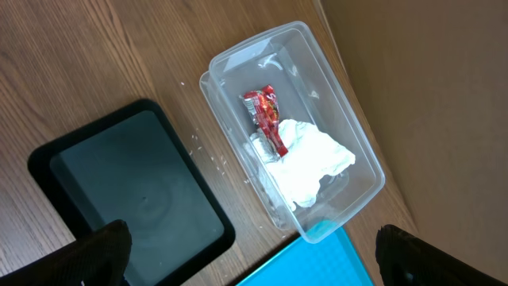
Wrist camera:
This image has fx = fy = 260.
The approach depth from the fingertips to the red wrapper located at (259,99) is about 0.39 m.
